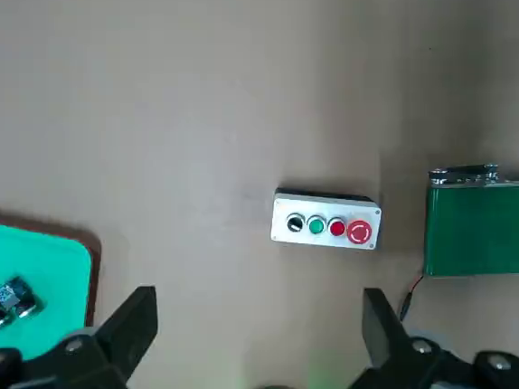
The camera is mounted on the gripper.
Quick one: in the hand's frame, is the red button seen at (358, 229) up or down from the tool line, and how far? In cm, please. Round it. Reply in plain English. In gripper coordinates, the vertical correction needed to align with the red button seen at (358, 229) is 7 centimetres down.
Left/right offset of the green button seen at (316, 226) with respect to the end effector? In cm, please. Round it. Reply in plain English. Lining my fingers up with the green button seen at (316, 226) takes a sideways move of 6 centimetres to the right.
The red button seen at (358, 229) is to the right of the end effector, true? Yes.
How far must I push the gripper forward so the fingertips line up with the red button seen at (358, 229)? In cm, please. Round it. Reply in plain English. Projected onto the approach axis, the distance from the fingertips to the red button seen at (358, 229) comes to 38 centimetres.
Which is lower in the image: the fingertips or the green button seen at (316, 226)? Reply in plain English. The fingertips are lower in the image.
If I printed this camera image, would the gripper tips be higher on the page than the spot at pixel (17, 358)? Yes.
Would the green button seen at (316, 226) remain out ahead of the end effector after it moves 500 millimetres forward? No.
